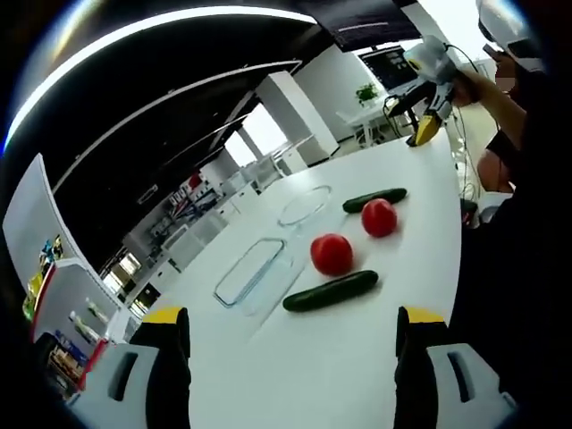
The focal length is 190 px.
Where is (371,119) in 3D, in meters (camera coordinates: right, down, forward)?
(0.898, -1.122, 1.814)

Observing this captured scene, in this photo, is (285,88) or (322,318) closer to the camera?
(322,318)

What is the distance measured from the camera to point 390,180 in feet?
1.486

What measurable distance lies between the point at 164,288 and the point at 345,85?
5273mm

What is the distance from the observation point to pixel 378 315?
0.671 feet

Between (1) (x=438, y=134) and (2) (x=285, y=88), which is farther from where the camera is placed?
(2) (x=285, y=88)

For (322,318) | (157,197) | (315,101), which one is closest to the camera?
(322,318)

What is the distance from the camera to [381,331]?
18.3cm

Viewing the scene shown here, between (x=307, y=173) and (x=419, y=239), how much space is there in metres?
0.814

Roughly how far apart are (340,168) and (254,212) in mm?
522

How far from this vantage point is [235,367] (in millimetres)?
242

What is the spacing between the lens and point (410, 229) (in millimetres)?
284

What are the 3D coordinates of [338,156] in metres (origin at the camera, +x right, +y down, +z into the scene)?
(0.955, -1.272, 3.736)

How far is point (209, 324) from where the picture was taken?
391 millimetres

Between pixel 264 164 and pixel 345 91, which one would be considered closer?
pixel 264 164

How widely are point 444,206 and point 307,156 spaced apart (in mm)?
4403

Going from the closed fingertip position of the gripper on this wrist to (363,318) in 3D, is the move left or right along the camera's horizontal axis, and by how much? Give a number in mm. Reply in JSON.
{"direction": "right", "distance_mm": 97}

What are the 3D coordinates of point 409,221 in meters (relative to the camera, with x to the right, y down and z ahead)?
(0.215, 0.006, 0.300)

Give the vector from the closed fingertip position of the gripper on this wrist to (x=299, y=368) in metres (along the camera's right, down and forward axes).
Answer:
(0.012, 0.154, 0.072)

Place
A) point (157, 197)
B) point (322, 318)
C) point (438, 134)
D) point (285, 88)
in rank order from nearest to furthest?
point (322, 318) → point (438, 134) → point (285, 88) → point (157, 197)

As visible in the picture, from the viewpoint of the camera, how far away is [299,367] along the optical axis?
7.78 inches

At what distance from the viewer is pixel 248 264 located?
43.6cm

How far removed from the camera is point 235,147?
581.5cm

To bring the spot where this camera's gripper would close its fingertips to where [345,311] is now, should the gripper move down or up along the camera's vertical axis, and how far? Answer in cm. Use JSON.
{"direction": "down", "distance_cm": 8.4}

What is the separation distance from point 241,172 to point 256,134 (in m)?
3.530

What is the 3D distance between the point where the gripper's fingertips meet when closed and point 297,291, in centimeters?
23.0

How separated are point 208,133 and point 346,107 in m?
3.968
